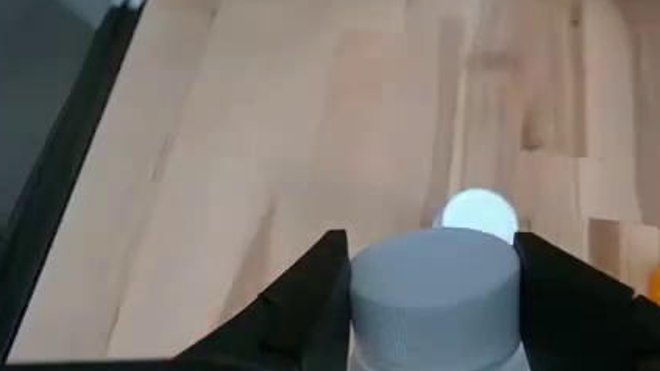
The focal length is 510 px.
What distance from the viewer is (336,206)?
12.34 inches

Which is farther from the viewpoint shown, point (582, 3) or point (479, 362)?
point (582, 3)

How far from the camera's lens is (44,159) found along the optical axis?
13.29 inches

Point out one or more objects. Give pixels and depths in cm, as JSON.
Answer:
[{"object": "white bottle", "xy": [439, 312], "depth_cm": 8.6}]

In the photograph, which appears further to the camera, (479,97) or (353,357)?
(479,97)

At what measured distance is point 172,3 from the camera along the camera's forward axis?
37.5 cm

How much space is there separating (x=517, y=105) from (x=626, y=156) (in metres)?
0.078

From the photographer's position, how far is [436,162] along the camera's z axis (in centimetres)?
31.8

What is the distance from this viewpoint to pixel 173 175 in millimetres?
328

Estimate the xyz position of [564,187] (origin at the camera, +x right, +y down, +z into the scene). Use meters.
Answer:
(0.148, 0.002, 0.306)

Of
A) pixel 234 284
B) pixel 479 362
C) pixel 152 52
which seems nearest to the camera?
pixel 479 362

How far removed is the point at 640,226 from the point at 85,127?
1.169 feet

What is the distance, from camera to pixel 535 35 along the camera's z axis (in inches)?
13.60

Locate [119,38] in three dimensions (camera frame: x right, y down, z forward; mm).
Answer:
(-145, -103, 368)

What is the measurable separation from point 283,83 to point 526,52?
6.73 inches

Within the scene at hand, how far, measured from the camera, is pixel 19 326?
0.304 m

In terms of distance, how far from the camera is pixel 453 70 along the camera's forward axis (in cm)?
34.0

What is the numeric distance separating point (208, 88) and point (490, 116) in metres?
0.189
